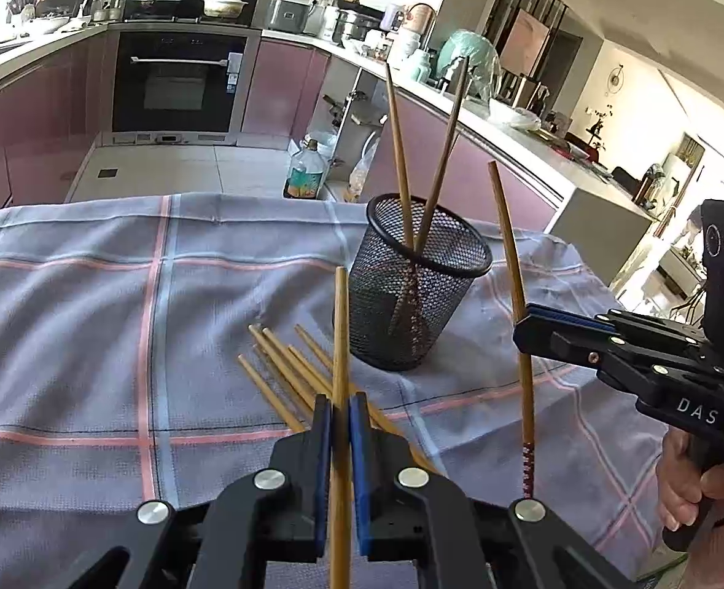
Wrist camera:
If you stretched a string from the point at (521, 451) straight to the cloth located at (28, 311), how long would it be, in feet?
1.2
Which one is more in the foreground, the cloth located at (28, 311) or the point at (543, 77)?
cloth located at (28, 311)
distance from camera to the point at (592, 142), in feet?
13.1
